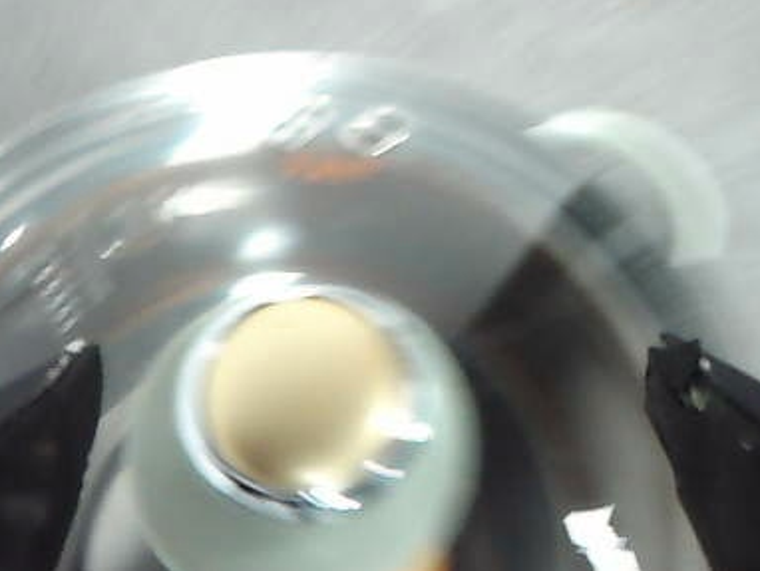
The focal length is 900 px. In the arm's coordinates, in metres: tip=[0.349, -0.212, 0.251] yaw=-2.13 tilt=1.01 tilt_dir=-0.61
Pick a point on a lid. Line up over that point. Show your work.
Lid: pixel (225, 215)
Going straight down, the gripper lands at: (357, 485)
Gap right in the image: about -0.039 m
Gap up in the image: about 0.112 m
Image right, in the arm's axes = (cos(yaw), sin(yaw)) = (cos(-2.13), sin(-2.13)) = (-0.531, -0.848)
Image up, in the arm's axes = (-sin(yaw), cos(yaw)) = (0.848, -0.531)
Move = gap right * image right + gap up * image up = -0.039 * (-0.531, -0.848) + 0.112 * (0.848, -0.531) = (0.116, -0.026) m
New position = tip + move = (0.349, -0.212) + (0.116, -0.026) = (0.465, -0.238) m
Distance to move = sqrt(0.116^2 + (-0.026)^2) = 0.119 m
Lined up before moving (within 0.02 m)? 0.119 >= 0.02, so no
